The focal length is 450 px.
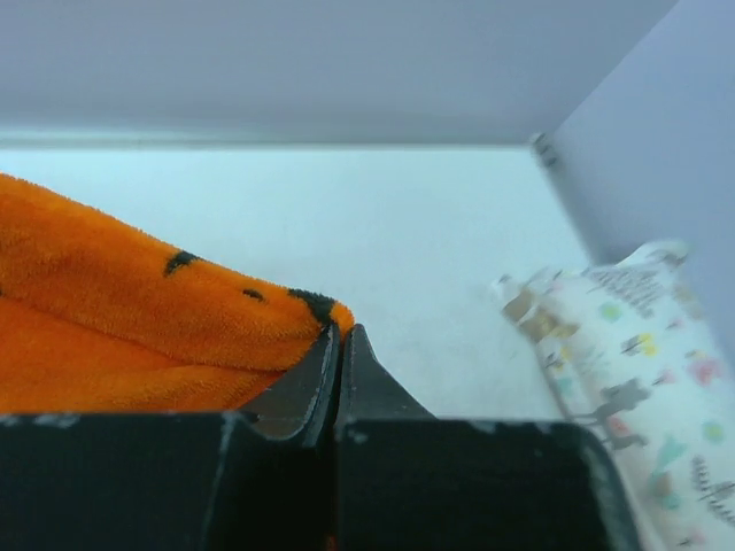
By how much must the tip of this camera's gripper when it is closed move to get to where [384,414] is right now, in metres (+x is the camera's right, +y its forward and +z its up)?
(0.008, -0.073, -0.006)

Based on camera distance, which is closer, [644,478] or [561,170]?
[644,478]

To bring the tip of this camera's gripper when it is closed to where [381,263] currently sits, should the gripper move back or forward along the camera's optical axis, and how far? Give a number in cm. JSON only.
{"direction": "forward", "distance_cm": 41.8}

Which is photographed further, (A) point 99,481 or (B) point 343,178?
(B) point 343,178

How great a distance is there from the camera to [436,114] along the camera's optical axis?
0.687 metres

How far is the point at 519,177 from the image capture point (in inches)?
29.07

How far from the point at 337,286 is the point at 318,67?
26.8 cm

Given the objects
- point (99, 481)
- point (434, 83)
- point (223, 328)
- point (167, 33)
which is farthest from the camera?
point (434, 83)

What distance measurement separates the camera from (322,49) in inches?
20.66

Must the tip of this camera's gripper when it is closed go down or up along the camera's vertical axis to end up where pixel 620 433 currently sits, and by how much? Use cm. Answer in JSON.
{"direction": "down", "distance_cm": 15.7}

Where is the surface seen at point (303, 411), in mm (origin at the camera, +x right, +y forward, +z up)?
(-11, 78, -22)

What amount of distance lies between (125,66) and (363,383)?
52.0 cm

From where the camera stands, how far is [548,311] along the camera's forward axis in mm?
568

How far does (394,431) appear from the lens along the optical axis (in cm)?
3.2

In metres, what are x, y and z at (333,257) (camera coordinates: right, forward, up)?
(-0.038, 0.548, 0.028)

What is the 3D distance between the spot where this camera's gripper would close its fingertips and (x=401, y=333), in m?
0.389

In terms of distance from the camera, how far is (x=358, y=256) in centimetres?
56.2

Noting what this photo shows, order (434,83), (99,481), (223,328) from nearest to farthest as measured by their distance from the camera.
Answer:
1. (99,481)
2. (223,328)
3. (434,83)

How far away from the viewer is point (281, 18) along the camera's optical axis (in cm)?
47.4

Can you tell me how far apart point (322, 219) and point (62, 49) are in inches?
12.37

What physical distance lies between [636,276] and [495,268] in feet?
0.599

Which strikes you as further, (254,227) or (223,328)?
(254,227)

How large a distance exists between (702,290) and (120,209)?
772mm

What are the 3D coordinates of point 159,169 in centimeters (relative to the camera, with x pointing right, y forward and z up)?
(-24.0, 52.2, 13.0)

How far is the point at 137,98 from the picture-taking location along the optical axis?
510 mm

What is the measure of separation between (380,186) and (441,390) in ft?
0.939

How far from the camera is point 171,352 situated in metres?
0.174
